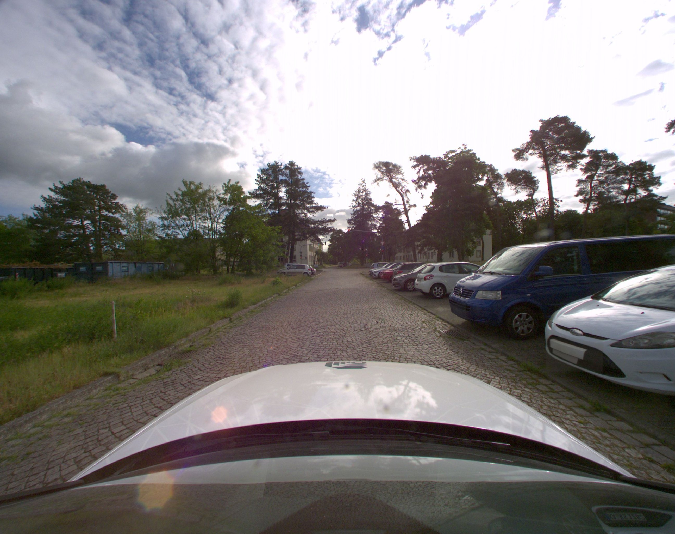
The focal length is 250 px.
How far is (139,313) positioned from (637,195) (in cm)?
6914

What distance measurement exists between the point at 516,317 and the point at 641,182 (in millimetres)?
59649

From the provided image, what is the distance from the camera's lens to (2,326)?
219 inches

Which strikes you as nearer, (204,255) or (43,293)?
(43,293)

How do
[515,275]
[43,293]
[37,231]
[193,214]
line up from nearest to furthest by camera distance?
1. [515,275]
2. [43,293]
3. [193,214]
4. [37,231]

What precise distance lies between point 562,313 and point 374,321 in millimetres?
3725

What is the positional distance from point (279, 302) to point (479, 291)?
7.65m

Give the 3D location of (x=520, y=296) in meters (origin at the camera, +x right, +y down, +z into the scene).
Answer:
(3.53, 0.61, 4.99)

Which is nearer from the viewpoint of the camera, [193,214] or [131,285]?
[131,285]

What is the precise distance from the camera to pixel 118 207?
182 ft

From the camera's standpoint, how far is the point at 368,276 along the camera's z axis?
88.7ft

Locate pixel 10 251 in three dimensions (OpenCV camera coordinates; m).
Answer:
(-64.38, -2.72, 49.03)

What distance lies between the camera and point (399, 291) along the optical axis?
43.1 feet

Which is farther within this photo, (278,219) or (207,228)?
(278,219)

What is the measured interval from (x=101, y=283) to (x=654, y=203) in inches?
2723

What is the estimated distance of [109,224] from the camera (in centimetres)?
4768

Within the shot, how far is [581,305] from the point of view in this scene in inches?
146

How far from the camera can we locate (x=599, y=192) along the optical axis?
46.6 metres

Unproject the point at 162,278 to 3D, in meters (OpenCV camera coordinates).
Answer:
(-13.58, 0.93, 19.06)

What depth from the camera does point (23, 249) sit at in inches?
1939

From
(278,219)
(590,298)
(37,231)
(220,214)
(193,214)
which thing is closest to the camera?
(590,298)

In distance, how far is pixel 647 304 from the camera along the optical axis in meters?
3.16

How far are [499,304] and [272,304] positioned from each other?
7.87 metres
